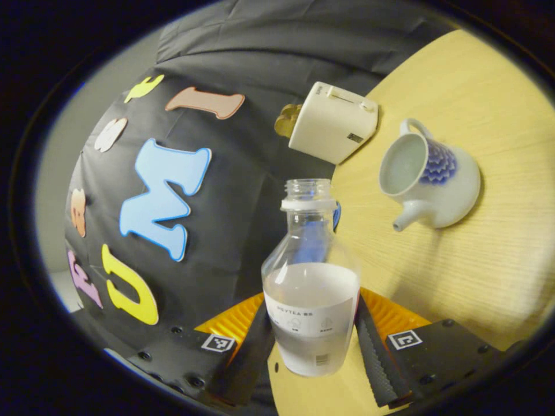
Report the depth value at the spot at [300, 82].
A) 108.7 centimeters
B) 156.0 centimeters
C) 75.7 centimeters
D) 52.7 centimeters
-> D)
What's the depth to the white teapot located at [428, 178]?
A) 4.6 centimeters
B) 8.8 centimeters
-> B)
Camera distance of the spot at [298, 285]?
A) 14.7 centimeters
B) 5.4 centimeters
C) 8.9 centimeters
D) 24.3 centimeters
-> C)
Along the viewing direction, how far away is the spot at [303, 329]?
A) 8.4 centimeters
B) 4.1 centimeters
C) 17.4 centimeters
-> A)
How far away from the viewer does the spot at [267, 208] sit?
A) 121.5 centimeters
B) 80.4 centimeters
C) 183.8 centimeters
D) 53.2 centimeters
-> D)
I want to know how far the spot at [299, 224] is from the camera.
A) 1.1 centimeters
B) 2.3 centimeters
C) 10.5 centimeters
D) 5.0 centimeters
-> C)
